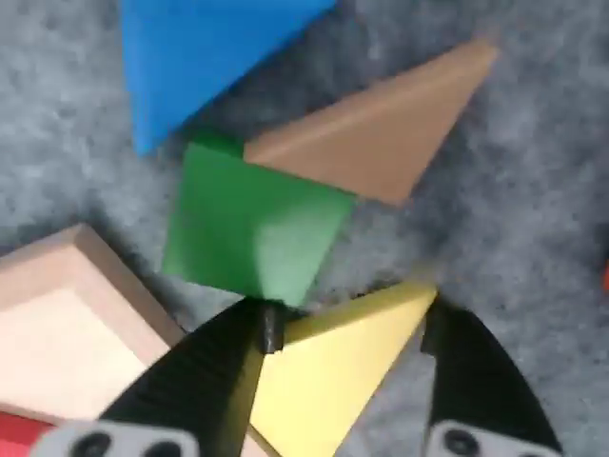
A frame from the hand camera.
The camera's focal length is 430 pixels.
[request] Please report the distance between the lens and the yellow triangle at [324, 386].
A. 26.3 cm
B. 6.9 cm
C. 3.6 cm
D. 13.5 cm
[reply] D
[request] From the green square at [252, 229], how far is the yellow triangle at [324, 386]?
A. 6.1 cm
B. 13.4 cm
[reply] A
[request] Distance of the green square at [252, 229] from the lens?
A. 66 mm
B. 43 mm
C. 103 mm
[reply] C
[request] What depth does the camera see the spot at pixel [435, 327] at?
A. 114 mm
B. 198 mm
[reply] A
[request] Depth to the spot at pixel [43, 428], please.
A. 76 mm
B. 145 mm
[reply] B
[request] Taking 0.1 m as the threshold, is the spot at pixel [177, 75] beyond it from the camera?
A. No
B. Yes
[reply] A
